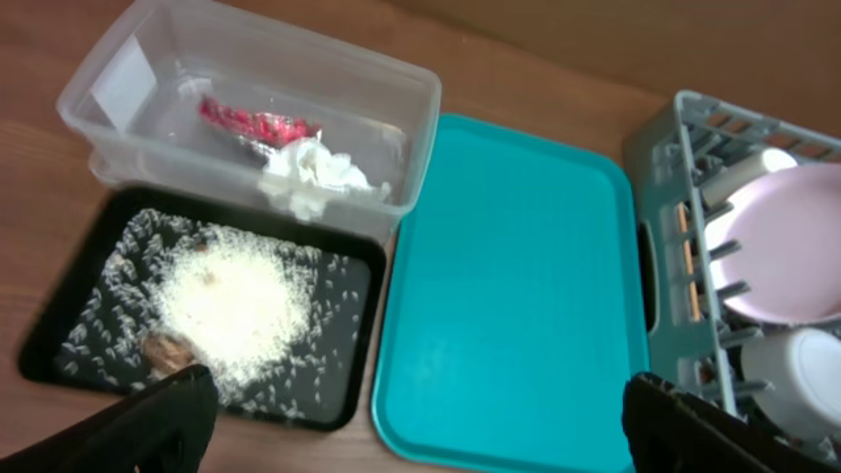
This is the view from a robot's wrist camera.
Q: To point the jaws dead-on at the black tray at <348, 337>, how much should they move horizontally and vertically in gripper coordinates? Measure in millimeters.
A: 74 mm left, then 205 mm down
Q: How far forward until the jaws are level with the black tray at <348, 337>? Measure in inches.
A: About 10.6 in
